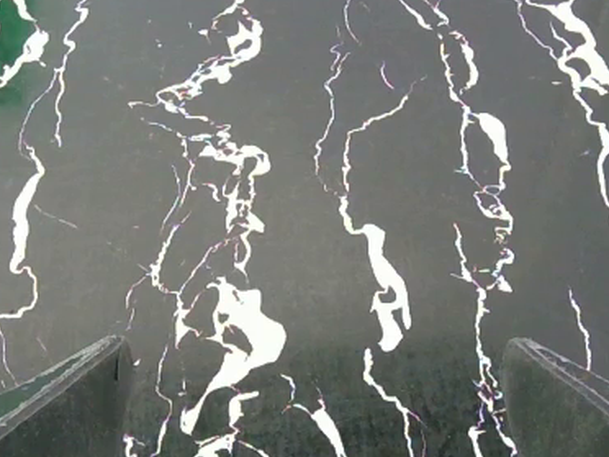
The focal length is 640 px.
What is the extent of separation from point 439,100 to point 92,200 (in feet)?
0.503

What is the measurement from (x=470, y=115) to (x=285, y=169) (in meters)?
0.082

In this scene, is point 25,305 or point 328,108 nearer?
point 25,305

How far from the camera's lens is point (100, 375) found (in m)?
0.127

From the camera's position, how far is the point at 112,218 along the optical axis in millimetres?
264

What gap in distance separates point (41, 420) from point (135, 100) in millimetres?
220

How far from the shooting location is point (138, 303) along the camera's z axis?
241 mm

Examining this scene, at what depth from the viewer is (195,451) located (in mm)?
209

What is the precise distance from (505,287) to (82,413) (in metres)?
0.160

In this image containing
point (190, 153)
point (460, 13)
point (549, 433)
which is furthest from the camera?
point (460, 13)

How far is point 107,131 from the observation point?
29.0 cm

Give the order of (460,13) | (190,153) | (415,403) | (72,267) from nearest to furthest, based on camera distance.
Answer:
(415,403)
(72,267)
(190,153)
(460,13)

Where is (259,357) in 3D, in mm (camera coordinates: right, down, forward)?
(-16, 46, 225)

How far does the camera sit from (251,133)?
0.921ft

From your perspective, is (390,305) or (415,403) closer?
(415,403)

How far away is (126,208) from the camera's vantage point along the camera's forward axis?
0.266 metres

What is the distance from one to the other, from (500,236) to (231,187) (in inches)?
4.28

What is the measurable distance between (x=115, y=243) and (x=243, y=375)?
3.10 inches

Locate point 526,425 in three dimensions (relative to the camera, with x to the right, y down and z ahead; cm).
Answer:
(4.6, 4.1, 12.9)

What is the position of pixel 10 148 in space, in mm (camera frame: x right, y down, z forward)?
(-131, -35, 290)

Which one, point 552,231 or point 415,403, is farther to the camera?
point 552,231

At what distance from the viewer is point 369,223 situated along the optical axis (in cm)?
25.0

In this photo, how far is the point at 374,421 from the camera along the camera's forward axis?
0.208m
